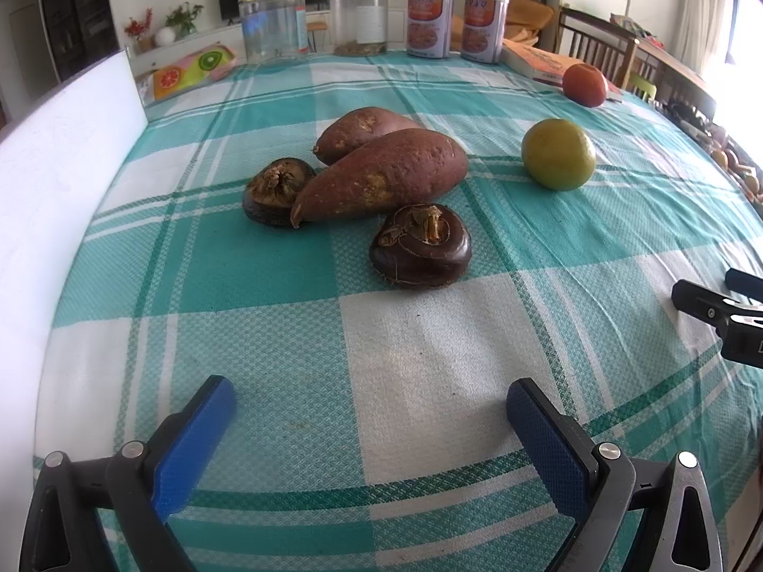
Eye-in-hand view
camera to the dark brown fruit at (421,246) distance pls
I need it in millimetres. Depth: 126 millimetres.
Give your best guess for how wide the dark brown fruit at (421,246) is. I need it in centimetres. Close to 4.2 centimetres.
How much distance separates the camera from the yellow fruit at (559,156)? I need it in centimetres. About 16.0 centimetres.
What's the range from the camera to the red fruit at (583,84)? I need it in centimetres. The depth is 29.3 centimetres.
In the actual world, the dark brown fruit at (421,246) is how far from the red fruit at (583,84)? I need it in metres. My estimate is 0.394 metres.
